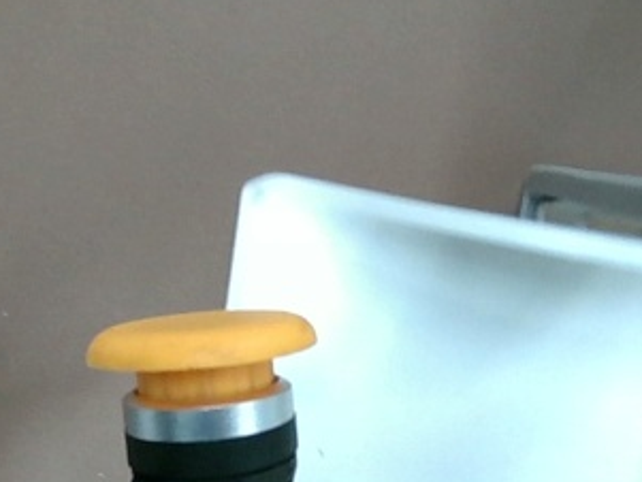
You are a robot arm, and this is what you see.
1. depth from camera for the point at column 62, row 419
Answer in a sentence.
The point at column 62, row 419 has a depth from the camera of 467 millimetres.
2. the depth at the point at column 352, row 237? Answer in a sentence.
The z-distance from the camera to the point at column 352, row 237 is 238 millimetres.
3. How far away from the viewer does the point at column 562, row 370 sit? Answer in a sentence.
The point at column 562, row 370 is at a depth of 235 millimetres.
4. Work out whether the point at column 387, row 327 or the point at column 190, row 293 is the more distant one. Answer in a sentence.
Checking the point at column 387, row 327 against the point at column 190, row 293, the farther from the camera turns out to be the point at column 190, row 293.
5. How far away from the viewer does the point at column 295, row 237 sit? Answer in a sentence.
In camera coordinates, the point at column 295, row 237 has a depth of 236 millimetres.
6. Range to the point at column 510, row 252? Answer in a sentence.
Relative to the camera, the point at column 510, row 252 sits at a depth of 229 millimetres.
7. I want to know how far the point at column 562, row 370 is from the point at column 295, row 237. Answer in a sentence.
The distance of the point at column 562, row 370 from the point at column 295, row 237 is about 85 millimetres.
